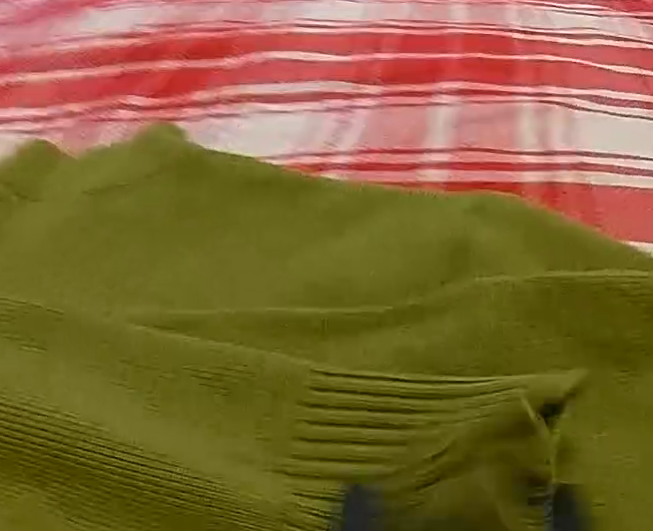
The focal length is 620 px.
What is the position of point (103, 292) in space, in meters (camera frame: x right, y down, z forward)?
(-0.071, 0.007, 0.185)

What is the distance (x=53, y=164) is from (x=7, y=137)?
0.074 m

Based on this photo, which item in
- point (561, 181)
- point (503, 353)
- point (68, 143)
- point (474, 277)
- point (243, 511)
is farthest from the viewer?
point (68, 143)

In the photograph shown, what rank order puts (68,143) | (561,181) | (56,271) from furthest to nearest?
(68,143)
(561,181)
(56,271)

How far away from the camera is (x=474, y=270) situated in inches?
6.51

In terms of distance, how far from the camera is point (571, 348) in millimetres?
139

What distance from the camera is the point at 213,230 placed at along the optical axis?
200mm

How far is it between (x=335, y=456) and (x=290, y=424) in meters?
0.014

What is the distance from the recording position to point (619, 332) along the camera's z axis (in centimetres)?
13.9

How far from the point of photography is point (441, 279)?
16.6 centimetres

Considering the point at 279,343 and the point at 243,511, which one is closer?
the point at 243,511

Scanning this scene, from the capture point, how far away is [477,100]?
0.926ft

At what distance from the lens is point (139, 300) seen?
0.592 ft

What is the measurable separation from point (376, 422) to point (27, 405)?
0.291 feet

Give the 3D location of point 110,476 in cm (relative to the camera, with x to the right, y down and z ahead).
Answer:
(-5.1, 4.5, 12.8)

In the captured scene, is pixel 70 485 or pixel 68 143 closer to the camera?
pixel 70 485

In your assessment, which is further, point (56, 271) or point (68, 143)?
point (68, 143)

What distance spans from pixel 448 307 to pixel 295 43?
0.249m

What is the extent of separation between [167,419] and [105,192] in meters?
0.115

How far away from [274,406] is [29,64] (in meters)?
0.352

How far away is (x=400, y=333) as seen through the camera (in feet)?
0.511

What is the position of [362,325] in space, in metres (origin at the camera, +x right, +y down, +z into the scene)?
(0.009, 0.016, 0.161)

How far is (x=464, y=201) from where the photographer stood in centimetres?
19.0
